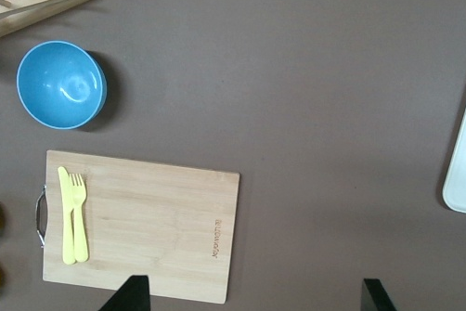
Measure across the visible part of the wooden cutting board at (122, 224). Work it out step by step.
Physical size ≈ 32.6 cm
Endpoints: (47, 215), (232, 238)
Size in the image = sqrt((232 - 47)^2 + (238 - 215)^2) = 186 px
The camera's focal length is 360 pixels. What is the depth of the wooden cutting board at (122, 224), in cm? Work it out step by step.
Distance = focal length * physical size / size in the image = 360 * 32.6 / 186 = 63.1 cm
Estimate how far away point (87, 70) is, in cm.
57.9
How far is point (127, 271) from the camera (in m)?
0.637
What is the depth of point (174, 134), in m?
0.613
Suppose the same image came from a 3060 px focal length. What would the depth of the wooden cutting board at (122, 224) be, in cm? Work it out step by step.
Distance = focal length * physical size / size in the image = 3060 * 32.6 / 186 = 536.3 cm
